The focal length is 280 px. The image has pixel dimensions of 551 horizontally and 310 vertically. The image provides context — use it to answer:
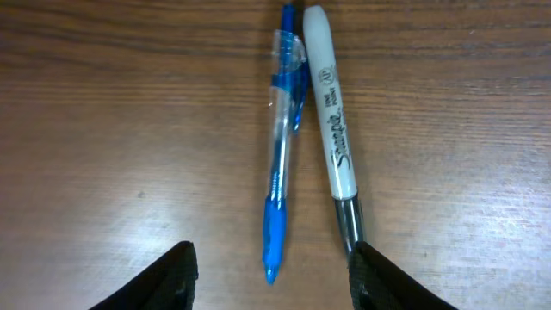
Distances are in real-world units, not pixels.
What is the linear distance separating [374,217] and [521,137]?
0.254 feet

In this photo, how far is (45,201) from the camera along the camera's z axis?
0.16 m

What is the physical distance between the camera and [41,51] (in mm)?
135

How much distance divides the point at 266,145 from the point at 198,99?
0.132ft

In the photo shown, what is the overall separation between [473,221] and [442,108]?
0.07 metres

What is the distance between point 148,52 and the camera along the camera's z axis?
5.17 inches

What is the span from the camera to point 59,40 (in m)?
0.13

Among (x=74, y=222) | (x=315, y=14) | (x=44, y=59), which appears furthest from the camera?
(x=74, y=222)

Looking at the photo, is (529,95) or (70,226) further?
(70,226)

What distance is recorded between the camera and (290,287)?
170mm

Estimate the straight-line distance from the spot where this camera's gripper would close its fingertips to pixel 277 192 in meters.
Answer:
0.05

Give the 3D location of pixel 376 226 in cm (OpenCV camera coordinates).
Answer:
(5.4, 3.8, 15.1)

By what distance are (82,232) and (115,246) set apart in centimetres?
2.2

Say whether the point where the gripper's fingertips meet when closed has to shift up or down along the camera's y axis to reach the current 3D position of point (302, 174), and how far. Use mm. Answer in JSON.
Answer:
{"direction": "up", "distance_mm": 24}

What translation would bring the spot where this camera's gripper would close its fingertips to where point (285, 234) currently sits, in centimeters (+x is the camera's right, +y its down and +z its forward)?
(0.6, 1.0, 6.1)

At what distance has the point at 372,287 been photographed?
7.5 cm

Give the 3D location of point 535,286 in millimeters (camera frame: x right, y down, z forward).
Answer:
(145, 73, 156)

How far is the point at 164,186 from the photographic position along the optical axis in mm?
154

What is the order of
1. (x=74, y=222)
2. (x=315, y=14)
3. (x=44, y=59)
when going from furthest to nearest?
(x=74, y=222) > (x=44, y=59) > (x=315, y=14)

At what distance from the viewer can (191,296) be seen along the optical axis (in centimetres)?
8.9

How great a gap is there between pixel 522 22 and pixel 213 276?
0.20m

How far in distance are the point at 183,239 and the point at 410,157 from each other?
133 mm

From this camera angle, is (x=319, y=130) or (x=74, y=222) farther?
(x=74, y=222)

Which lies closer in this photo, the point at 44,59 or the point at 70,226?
the point at 44,59

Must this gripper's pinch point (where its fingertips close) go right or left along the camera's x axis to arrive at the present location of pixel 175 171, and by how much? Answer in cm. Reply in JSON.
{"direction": "left", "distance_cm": 5.4}

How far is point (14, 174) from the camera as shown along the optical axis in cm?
16.0

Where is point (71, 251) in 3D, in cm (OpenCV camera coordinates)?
(-13.0, 6.0, 17.5)
